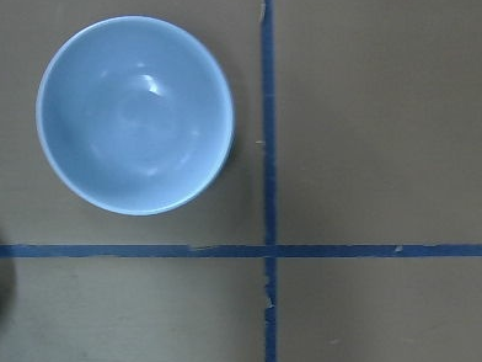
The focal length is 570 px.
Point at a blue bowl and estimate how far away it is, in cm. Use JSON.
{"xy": [135, 104], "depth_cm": 43.6}
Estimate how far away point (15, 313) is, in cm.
46.9
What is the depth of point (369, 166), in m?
0.448
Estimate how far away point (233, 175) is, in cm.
45.2
